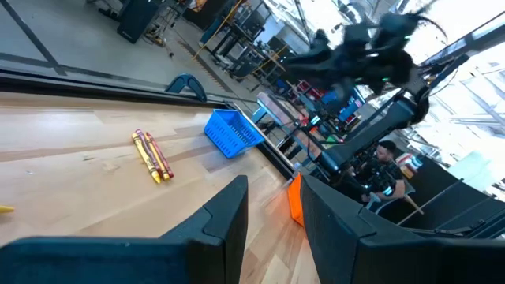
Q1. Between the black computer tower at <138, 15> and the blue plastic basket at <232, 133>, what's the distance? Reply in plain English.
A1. The vector from the black computer tower at <138, 15> to the blue plastic basket at <232, 133> has a length of 329.0 centimetres.

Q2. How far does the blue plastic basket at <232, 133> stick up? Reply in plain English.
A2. As it sits, the blue plastic basket at <232, 133> is 5.6 centimetres tall.

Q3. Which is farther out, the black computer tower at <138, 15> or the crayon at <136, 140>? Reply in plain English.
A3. Between the crayon at <136, 140> and the black computer tower at <138, 15>, the one that lies farther from the camera is the black computer tower.

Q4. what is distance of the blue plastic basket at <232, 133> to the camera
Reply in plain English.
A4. The photo places the blue plastic basket at <232, 133> at a depth of 54.9 centimetres.

